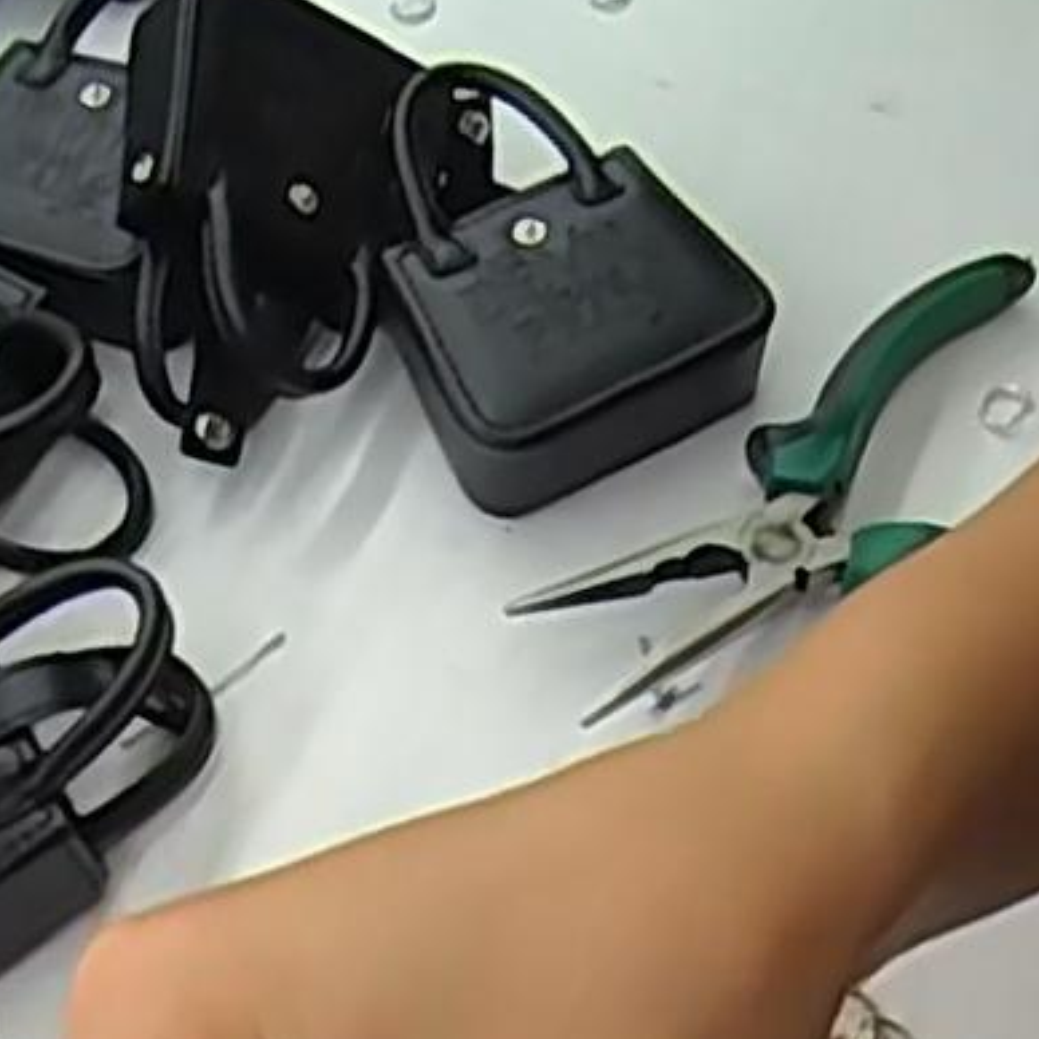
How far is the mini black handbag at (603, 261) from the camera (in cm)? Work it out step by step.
Edge pixels: (502, 70), (502, 517)
Actual span: about 10.5 cm
Span in the image = 517 - 70 = 447 px
Focal length: about 1810 px
Distance from the camera = focal length * actual span / span in the image = 1810 * 10.5 / 447 = 42.5 cm
